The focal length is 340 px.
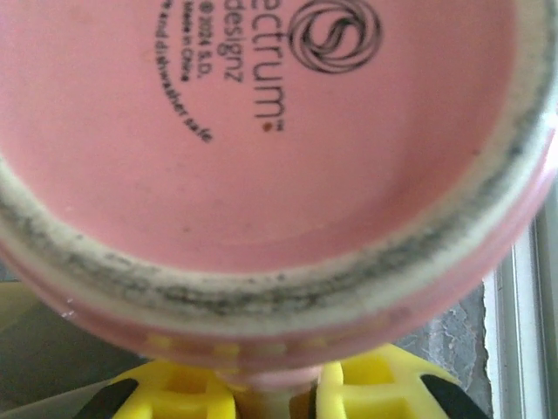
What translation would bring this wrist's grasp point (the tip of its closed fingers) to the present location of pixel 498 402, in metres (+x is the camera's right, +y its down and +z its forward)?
(0.086, 0.040, 0.039)

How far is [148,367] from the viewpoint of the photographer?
0.225ft

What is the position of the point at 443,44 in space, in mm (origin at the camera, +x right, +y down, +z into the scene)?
(21, -20, 42)

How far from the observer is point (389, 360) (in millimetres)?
69

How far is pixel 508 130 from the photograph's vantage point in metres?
0.040

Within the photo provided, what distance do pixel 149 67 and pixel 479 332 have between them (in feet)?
0.503

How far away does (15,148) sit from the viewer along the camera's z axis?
0.142 feet

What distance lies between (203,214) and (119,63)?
2.4 centimetres

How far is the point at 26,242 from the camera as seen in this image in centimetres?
4.2

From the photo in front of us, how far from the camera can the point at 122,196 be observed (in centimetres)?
4.2

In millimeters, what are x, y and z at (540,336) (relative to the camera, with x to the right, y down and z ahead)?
(109, 52, 140)

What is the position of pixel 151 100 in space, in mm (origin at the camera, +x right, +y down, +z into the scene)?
(-16, -14, 44)

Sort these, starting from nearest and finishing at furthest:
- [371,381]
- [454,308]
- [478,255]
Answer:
1. [478,255]
2. [371,381]
3. [454,308]

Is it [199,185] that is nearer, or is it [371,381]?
[199,185]

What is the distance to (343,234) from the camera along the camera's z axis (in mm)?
40

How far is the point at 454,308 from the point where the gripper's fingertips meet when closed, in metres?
0.088

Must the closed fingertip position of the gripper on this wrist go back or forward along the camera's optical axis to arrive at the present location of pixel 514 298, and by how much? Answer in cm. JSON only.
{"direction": "forward", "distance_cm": 4.8}

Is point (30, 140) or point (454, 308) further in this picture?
point (454, 308)

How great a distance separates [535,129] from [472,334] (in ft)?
0.414

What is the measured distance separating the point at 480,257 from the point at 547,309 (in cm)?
14.1

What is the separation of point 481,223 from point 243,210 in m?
0.027

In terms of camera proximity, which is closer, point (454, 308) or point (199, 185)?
point (199, 185)

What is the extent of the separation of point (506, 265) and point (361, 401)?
0.399ft

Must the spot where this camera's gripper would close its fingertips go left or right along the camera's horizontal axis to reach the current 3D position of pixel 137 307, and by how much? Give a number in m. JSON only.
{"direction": "left", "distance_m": 0.017}

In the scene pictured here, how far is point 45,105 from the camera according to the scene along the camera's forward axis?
4.5 centimetres

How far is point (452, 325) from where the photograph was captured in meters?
0.140

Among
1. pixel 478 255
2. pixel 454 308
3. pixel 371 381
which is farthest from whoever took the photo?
pixel 454 308
